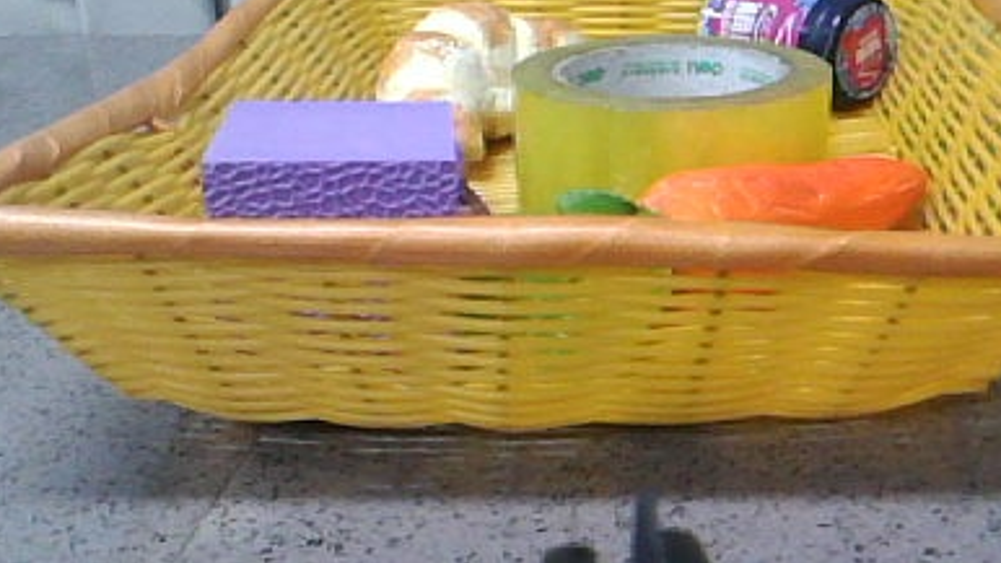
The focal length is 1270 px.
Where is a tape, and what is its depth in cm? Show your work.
Location: (672, 120)
Opposite edges: (515, 136), (830, 80)
Apparent size = sqrt((830 - 515)^2 + (136 - 80)^2) = 320 px
Real size: about 10.5 cm
Distance = focal length * real size / apparent size = 1270 * 10.5 / 320 = 41.7 cm
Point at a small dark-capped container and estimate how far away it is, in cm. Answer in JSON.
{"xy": [810, 24], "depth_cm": 53.4}
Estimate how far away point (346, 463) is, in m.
0.320
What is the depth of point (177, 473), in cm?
31.8
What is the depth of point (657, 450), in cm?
32.0
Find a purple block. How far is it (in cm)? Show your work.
Location: (335, 159)
Opposite edges: (206, 159), (462, 159)
Apparent size = 462 - 206 = 256 px
Real size: about 6.0 cm
Distance = focal length * real size / apparent size = 1270 * 6.0 / 256 = 29.8 cm
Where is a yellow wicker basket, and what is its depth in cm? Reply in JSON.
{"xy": [556, 320], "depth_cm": 27.9}
